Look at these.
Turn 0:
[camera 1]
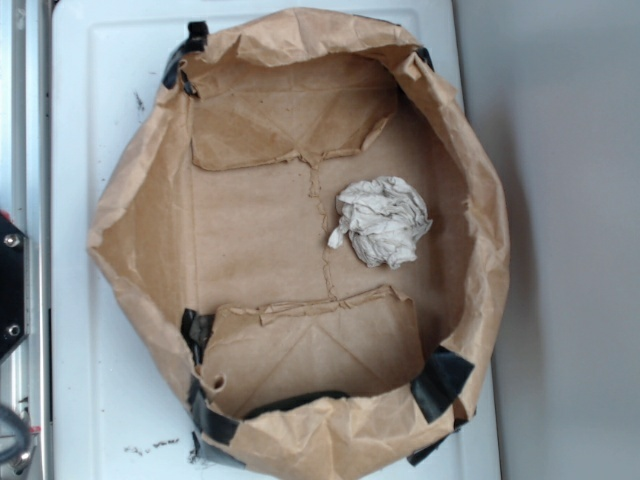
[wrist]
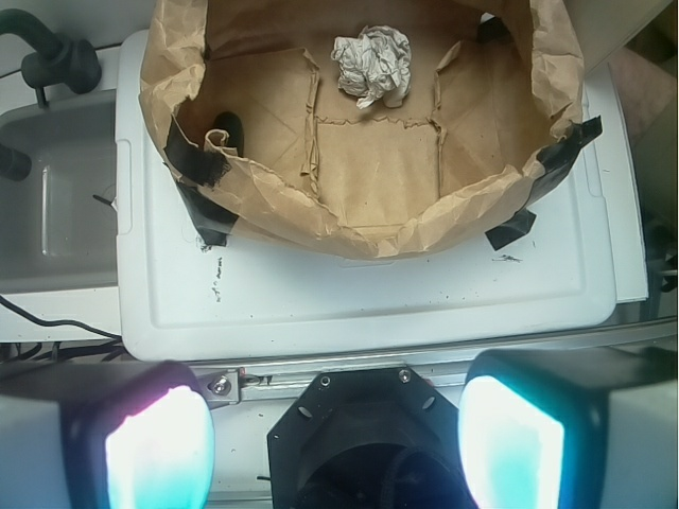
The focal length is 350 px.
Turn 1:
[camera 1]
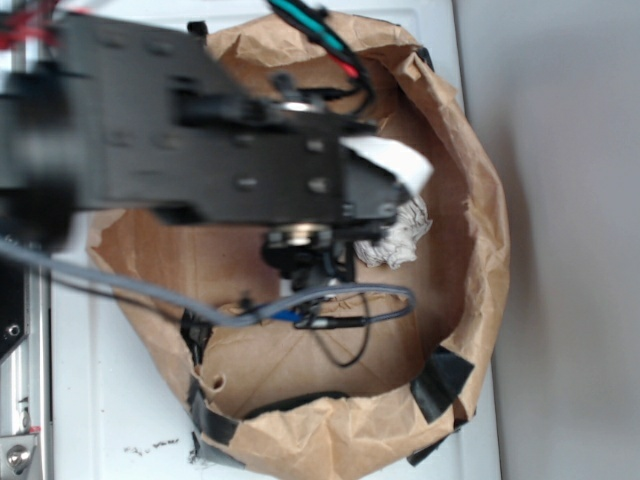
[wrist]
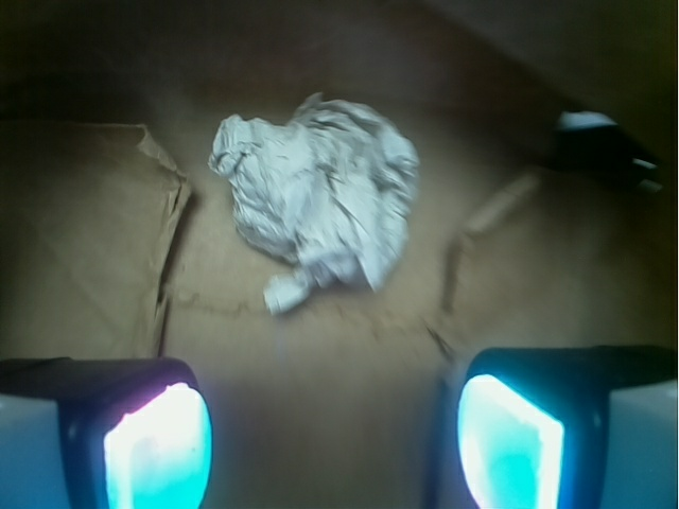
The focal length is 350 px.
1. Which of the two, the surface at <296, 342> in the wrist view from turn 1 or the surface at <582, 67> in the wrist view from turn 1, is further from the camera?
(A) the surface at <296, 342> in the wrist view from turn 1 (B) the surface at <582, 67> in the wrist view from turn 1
(A) the surface at <296, 342> in the wrist view from turn 1
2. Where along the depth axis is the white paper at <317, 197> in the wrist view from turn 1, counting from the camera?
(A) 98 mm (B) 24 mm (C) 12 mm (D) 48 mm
(A) 98 mm
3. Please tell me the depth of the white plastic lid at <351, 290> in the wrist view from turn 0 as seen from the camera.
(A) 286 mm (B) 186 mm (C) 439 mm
(A) 286 mm
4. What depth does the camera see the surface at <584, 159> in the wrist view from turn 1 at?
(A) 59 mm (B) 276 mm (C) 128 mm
(C) 128 mm
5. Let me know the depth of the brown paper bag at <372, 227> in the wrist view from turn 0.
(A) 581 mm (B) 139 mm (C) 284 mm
(C) 284 mm
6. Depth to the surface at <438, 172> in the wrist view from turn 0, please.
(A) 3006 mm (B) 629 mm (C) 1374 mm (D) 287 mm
(D) 287 mm
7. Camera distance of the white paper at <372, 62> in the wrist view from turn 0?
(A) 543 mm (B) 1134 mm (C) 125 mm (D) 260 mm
(D) 260 mm
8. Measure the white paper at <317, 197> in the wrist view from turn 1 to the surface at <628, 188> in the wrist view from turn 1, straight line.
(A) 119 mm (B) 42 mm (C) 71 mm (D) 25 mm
(A) 119 mm
